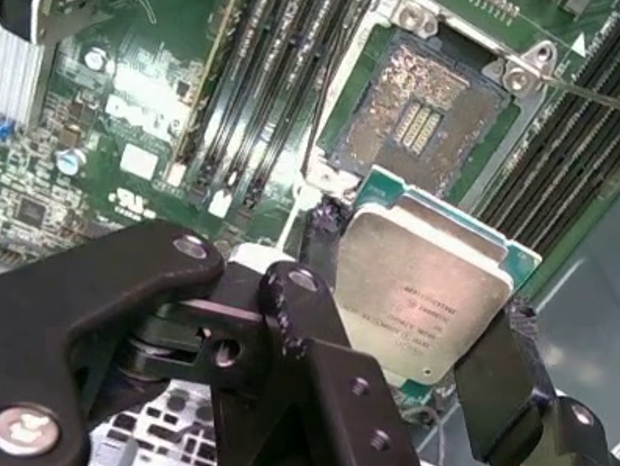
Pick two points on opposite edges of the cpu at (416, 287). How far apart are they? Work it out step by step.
Actual size ≈ 4.2 cm
Opposite edges: (337, 241), (486, 328)
Size in the image = √((486 - 337)² + (328 - 241)²) = 173 px
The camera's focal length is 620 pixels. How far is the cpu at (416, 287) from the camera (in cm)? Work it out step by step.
Distance = focal length × actual size / size in the image = 620 × 4.2 / 173 = 15.1 cm
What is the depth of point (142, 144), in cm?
25.4
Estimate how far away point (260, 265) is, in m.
0.12
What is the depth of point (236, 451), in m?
0.10
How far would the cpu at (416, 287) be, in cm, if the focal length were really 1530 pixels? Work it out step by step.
Distance = focal length × actual size / size in the image = 1530 × 4.2 / 173 = 37.1 cm
